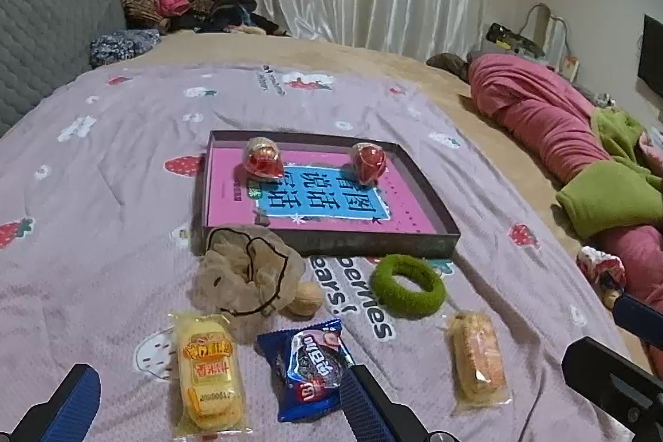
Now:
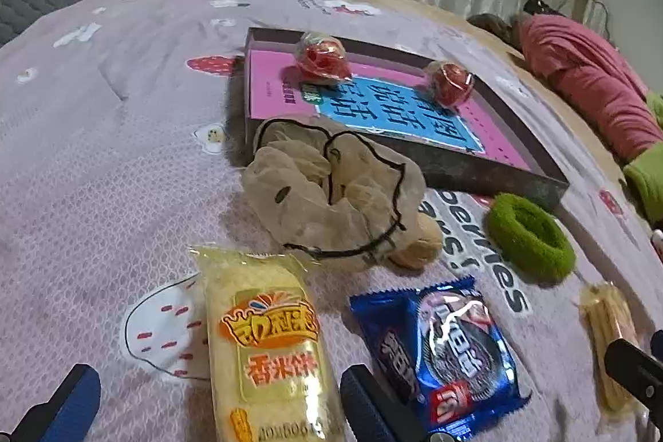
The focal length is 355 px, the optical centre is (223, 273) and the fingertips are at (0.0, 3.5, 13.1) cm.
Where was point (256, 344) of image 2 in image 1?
[200, 359]
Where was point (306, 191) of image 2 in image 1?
[232, 277]
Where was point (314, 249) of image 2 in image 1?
[233, 311]
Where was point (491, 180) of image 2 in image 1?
[388, 243]
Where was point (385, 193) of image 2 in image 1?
[275, 276]
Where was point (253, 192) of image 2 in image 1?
[203, 279]
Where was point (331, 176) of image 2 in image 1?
[252, 263]
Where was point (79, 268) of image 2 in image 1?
[108, 325]
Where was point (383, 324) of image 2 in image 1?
[275, 349]
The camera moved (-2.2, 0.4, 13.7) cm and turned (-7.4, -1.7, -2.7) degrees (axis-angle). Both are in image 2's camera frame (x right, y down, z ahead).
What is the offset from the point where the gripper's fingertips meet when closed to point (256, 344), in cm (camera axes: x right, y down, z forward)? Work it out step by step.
In image 1: (200, 359)
Lens distortion: small
With the camera's turn undone = (200, 359) rotated by (7.4, 1.7, 2.7) degrees = (208, 311)
Parallax in x = 208 - 256 = -48 px
Pixels from centre = 208 - 223 = -15 px
Depth = (focal length * move right - pixels from centre * move ahead) / parallax = (355 * (-2.2) - (-15) * 13.7) / (-48) = (-781 - (-205.5)) / (-48) = -575.5 / (-48) = 12.0 cm
Right of the camera = (x - centre x) * depth / focal length = (256 - 223) * 12.0 / 355 = 1.1 cm
Down from the camera = (y - centre y) * depth / focal length = (344 - 273) * 12.0 / 355 = 2.4 cm
Offset = (right, down, depth) - fingertips = (1.1, 2.4, 12.0) - (0.0, 3.5, 13.1) = (1.1, -1.1, -1.1) cm
If I closed now, would that point be between the fingertips? maybe
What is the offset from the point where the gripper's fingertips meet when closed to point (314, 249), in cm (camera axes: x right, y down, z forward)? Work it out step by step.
In image 1: (233, 311)
Lens distortion: small
With the camera's turn undone = (233, 311) rotated by (7.4, 1.7, 2.7) degrees = (243, 266)
Parallax in x = 243 - 314 = -71 px
Pixels from centre = 243 - 223 = 20 px
Depth = (focal length * move right - pixels from centre * move ahead) / parallax = (355 * (-2.2) - 20 * 13.7) / (-71) = (-781 - 274) / (-71) = -1055 / (-71) = 14.9 cm
Right of the camera = (x - centre x) * depth / focal length = (314 - 223) * 14.9 / 355 = 3.8 cm
Down from the camera = (y - centre y) * depth / focal length = (249 - 273) * 14.9 / 355 = -1.0 cm
Offset = (right, down, depth) - fingertips = (3.8, -1.0, 14.9) - (0.0, 3.5, 13.1) = (3.8, -4.5, 1.8) cm
If I closed now, would that point be between the fingertips? no
